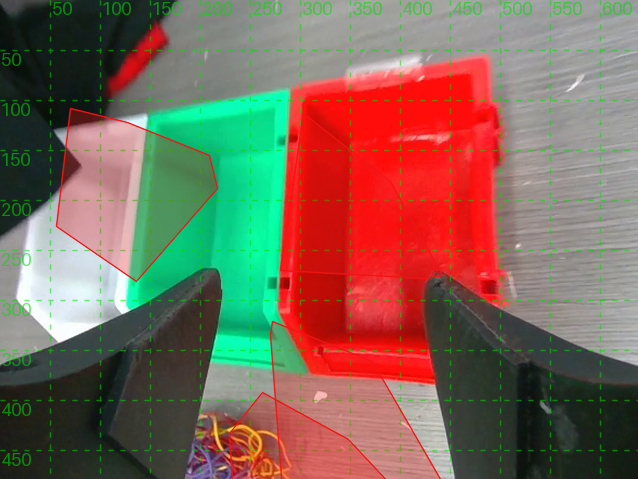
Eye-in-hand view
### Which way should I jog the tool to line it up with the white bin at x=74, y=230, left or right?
left

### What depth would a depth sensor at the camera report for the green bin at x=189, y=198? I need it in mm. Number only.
370

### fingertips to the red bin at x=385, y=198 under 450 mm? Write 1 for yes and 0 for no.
1

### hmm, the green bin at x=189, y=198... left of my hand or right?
left

